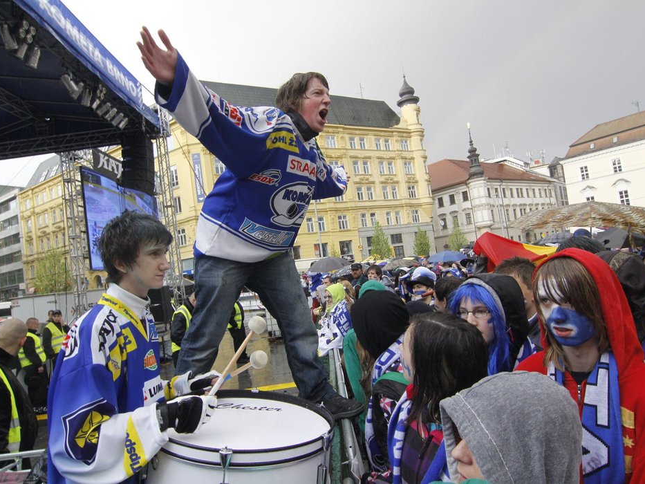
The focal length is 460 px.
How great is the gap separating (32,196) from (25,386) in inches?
2029

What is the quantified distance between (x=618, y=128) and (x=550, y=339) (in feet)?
234

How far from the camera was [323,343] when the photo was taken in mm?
4782

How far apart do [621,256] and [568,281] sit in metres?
1.50

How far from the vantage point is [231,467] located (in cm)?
142

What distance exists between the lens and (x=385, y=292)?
308 cm

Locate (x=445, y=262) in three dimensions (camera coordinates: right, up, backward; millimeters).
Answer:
(4052, -669, -15076)

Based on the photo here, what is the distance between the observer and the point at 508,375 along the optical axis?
1.14m

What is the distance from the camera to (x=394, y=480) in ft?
5.98

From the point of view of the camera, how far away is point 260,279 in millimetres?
2642

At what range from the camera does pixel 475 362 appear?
5.96 ft

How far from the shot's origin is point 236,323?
27.7 feet

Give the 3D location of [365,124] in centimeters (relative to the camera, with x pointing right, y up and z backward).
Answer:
(489, 1349, -5225)

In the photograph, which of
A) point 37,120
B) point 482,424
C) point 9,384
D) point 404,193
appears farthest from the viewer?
point 404,193

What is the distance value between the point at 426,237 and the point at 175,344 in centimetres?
4550

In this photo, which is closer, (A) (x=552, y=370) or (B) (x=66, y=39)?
(A) (x=552, y=370)

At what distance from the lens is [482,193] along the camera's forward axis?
200ft

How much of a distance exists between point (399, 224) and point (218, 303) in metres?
50.1

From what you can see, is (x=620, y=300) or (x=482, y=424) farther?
(x=620, y=300)

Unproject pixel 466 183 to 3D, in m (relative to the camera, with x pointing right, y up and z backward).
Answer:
(19.57, 7.97, -62.33)

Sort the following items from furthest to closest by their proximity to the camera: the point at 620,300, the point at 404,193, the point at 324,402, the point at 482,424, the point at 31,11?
the point at 404,193 → the point at 31,11 → the point at 324,402 → the point at 620,300 → the point at 482,424

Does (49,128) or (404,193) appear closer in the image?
(49,128)

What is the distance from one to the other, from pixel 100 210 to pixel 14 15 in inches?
229
